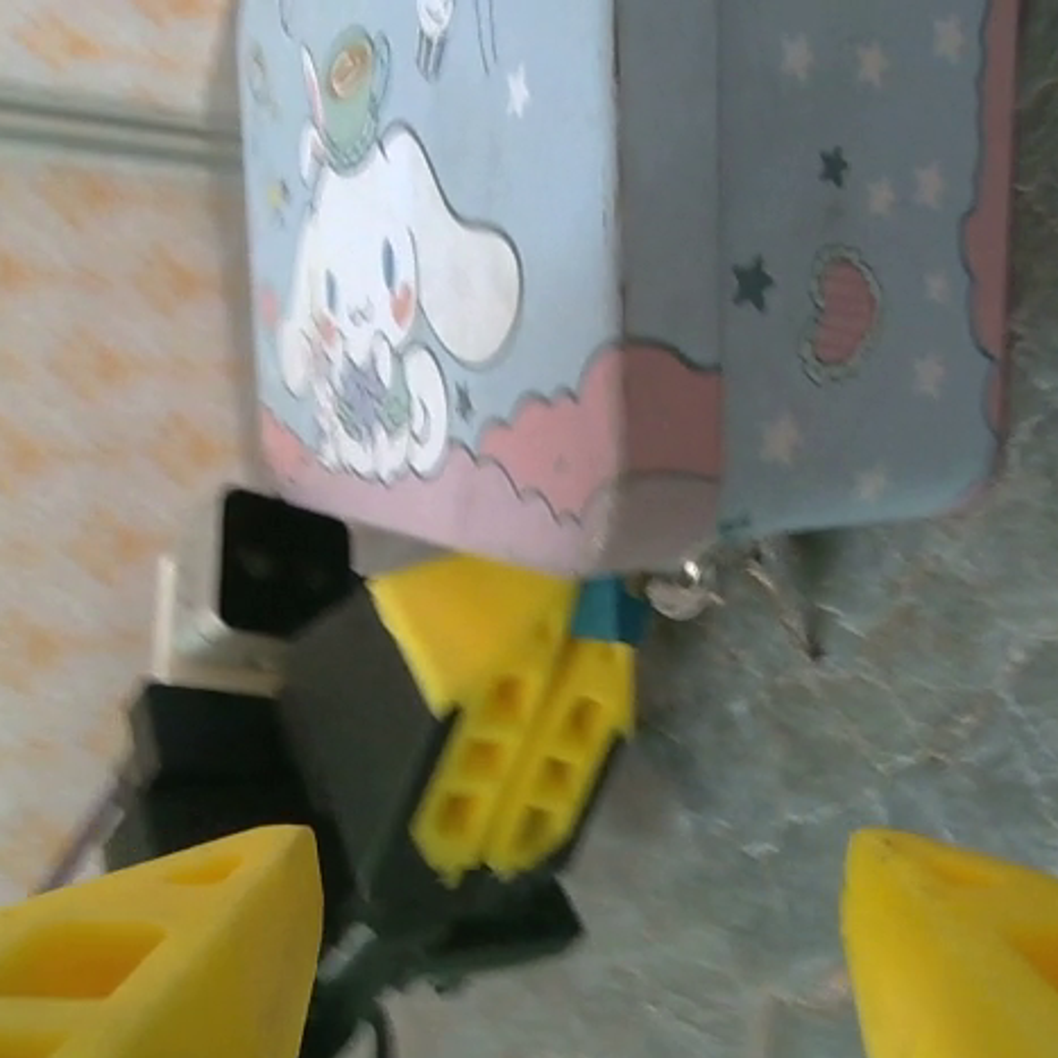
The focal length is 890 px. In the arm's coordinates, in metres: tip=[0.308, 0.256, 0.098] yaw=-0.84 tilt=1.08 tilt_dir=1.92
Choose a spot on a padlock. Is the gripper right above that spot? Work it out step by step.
Padlock: at (612, 608)
Where the gripper would land: (1051, 734)
Offset right in the picture ≈ -0.062 m
Offset up in the picture ≈ 0.014 m
Picture right, in the arm's axes = (cos(yaw), sin(yaw)) = (cos(-0.84), sin(-0.84)) = (0.667, -0.745)
Picture up, in the arm's axes = (-sin(yaw), cos(yaw)) = (0.745, 0.667)
Move = offset right * picture right + offset up * picture up = -0.062 * (0.667, -0.745) + 0.014 * (0.745, 0.667) = (-0.031, 0.056) m
New position = tip + move = (0.308, 0.256) + (-0.031, 0.056) = (0.277, 0.312) m
Distance to move = sqrt((-0.031)^2 + 0.056^2) = 0.064 m
Lined up (within 0.02 m)? 0.064 >= 0.02, so no
